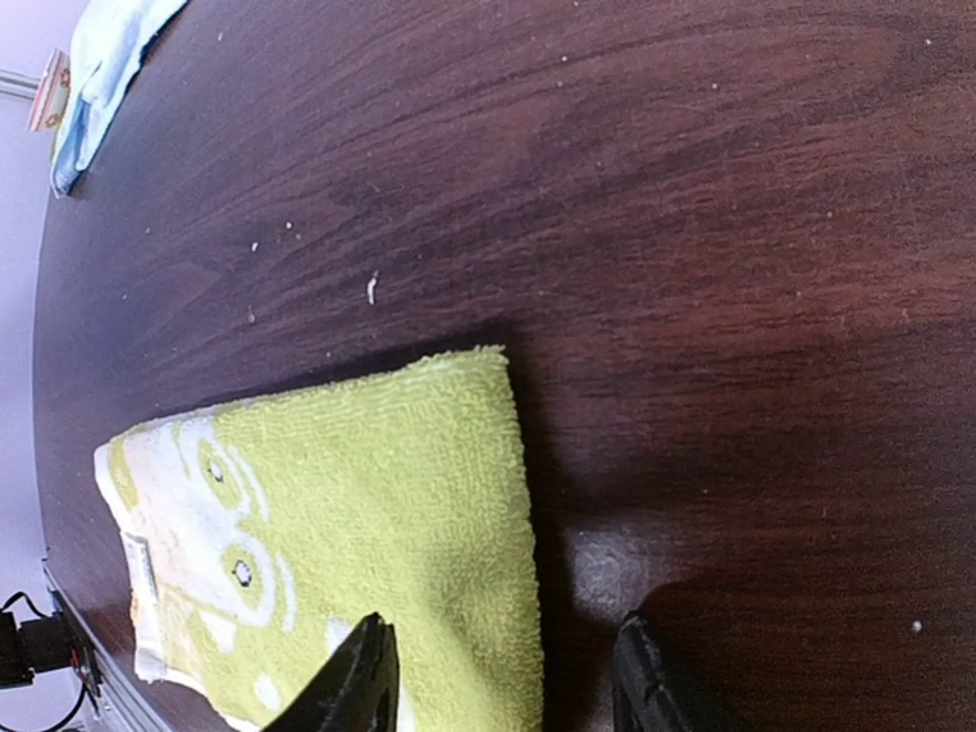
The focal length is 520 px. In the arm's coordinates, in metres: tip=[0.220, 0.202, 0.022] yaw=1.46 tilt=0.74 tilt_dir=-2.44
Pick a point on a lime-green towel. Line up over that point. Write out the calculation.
Lime-green towel: at (282, 517)
Spot straight below the gripper: (510, 635)
Gap right in the image ≈ -0.071 m
Gap up in the image ≈ 0.015 m
Image right, in the arm's axes = (cos(yaw), sin(yaw)) = (cos(1.46), sin(1.46)) = (0.111, 0.994)
Image up, in the arm's axes = (-sin(yaw), cos(yaw)) = (-0.994, 0.111)
Move = gap right * image right + gap up * image up = -0.071 * (0.111, 0.994) + 0.015 * (-0.994, 0.111) = (-0.023, -0.069) m
New position = tip + move = (0.220, 0.202) + (-0.023, -0.069) = (0.197, 0.133) m
Length of the move = sqrt((-0.023)^2 + (-0.069)^2) = 0.073 m
Lined up before moving (within 0.02 m)? 0.073 >= 0.02, so no
